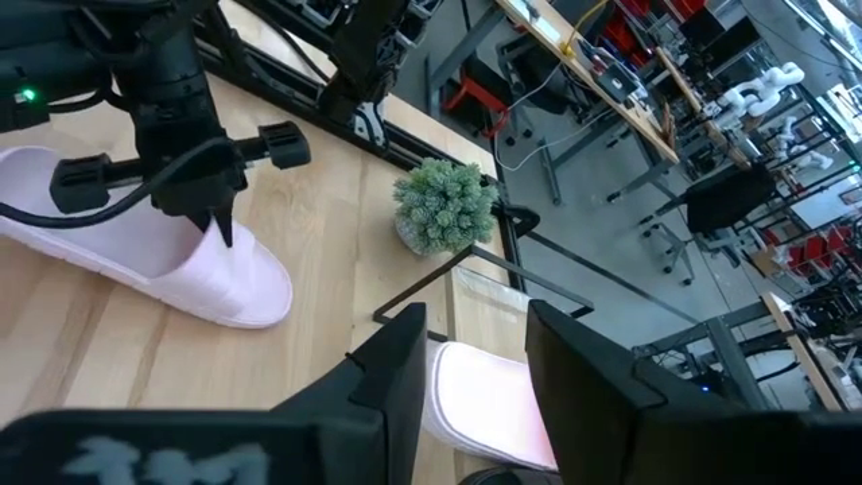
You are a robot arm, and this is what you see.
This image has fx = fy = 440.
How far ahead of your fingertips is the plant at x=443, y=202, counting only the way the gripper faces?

43.9 centimeters from the fingertips.

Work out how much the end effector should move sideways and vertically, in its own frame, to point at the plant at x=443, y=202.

It's 0.4 centimeters right and 8.9 centimeters down.

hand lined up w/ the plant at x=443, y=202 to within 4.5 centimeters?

Nope.

